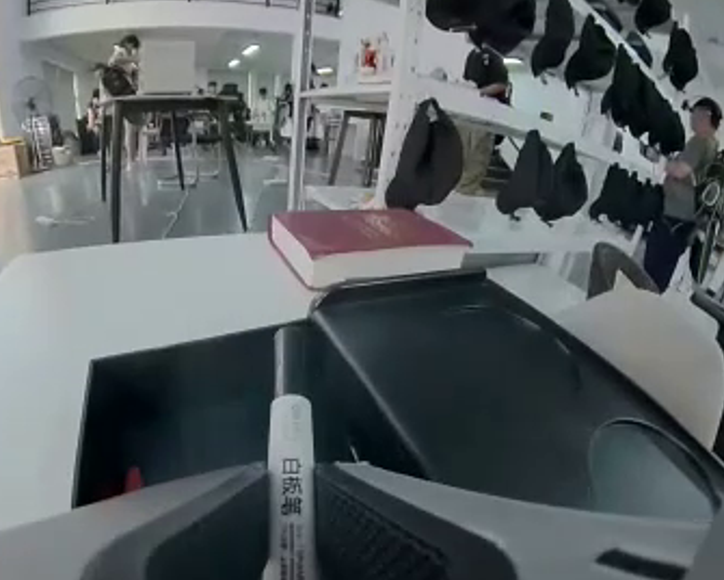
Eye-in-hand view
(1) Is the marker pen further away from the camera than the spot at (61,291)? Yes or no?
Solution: No
